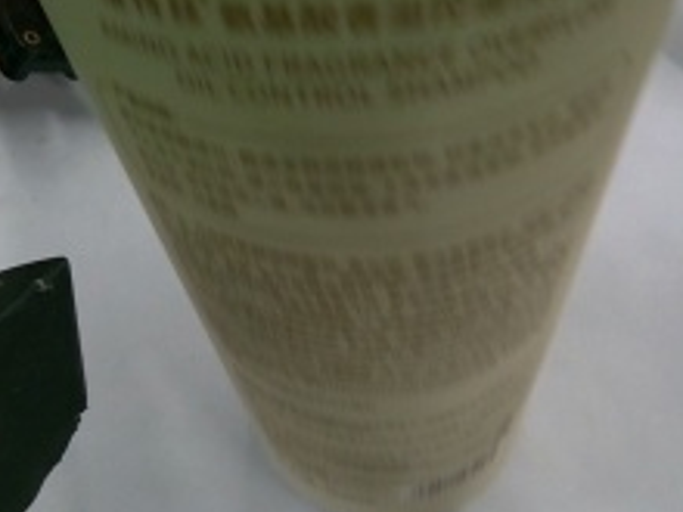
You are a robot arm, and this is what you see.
1. Tell me how far into the scene the spot at pixel (x=280, y=488) sits, measured from the camera. Tell me briefly.
Maybe 19.2 centimeters.
2. At which pixel can you see a green bottle, and how far away, in cm?
(x=361, y=178), 7.1 centimeters
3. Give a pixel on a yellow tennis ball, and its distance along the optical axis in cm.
I don't see any yellow tennis ball in this image.
4. Give the depth of the spot at pixel (x=122, y=125) relative to the camera. Tell me briefly.
The camera is 7.8 centimeters from the spot at pixel (x=122, y=125).
